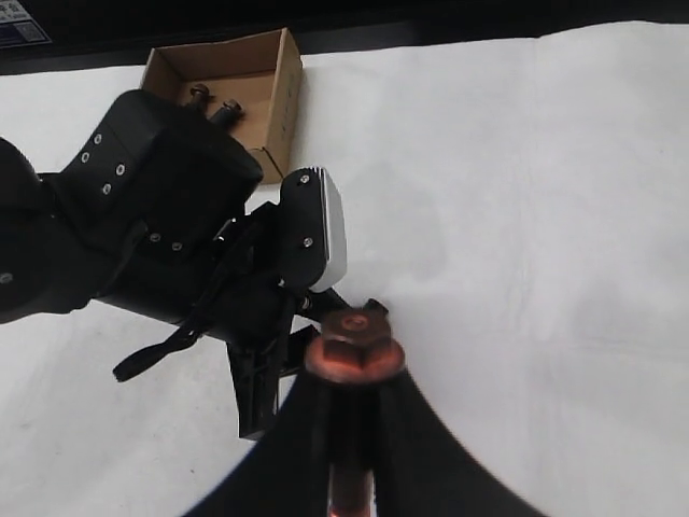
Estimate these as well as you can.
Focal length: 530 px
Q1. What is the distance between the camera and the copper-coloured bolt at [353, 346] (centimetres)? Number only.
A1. 9.9

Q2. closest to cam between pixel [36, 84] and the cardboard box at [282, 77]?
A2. cardboard box at [282, 77]

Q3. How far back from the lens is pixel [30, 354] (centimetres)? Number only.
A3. 46.1

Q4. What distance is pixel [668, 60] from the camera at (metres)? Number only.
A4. 0.468

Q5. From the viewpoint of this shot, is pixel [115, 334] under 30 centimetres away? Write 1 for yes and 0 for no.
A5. 0

